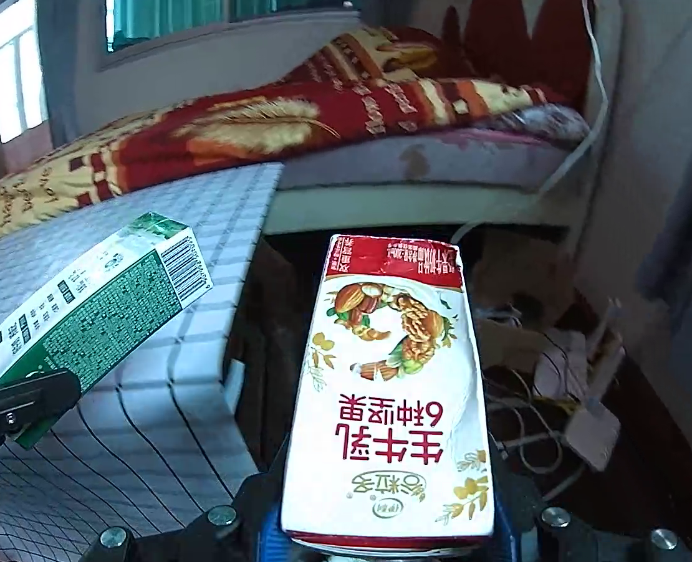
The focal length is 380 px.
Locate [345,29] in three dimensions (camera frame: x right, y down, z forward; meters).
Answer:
(-0.046, -1.423, 1.814)

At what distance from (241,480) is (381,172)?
2.090 feet

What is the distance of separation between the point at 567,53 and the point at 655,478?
3.357 ft

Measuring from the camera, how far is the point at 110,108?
1860 millimetres

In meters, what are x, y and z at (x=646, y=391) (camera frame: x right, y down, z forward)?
(0.655, 0.217, 0.620)

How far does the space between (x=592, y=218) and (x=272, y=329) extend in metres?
0.83

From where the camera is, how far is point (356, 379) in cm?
10.1

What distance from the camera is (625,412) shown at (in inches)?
25.21

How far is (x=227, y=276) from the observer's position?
1.115 feet

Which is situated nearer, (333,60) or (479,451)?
(479,451)

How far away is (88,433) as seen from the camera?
245mm

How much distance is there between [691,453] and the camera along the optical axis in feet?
1.50

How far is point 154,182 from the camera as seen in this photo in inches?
27.39

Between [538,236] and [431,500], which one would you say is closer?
[431,500]

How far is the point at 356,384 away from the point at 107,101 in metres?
2.57

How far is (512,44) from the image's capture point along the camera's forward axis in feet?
3.34

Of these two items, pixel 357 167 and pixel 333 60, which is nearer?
pixel 357 167
